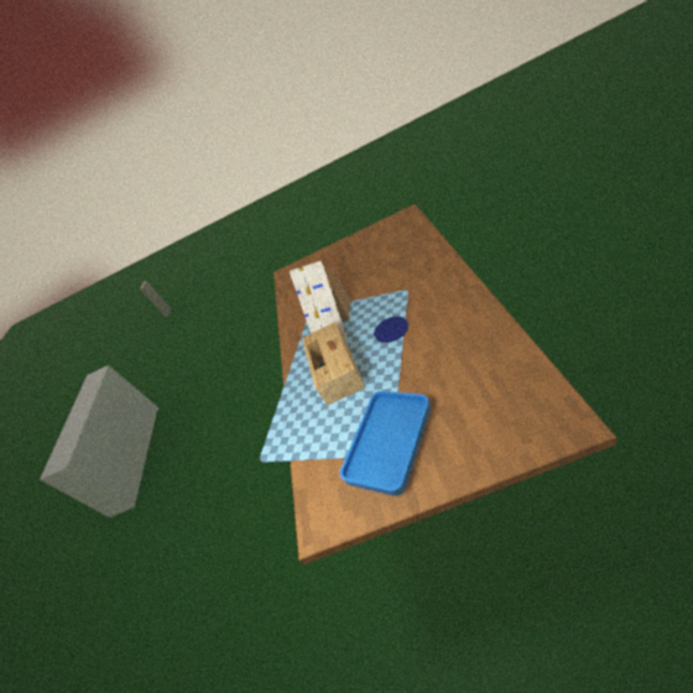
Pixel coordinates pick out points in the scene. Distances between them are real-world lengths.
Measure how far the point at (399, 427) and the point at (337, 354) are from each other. 23.6 cm
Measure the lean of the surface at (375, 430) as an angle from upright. 90 degrees
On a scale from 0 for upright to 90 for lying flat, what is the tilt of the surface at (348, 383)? 0 degrees
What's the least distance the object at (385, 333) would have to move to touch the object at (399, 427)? 16.8 cm
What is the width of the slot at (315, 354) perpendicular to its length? 3.0 cm
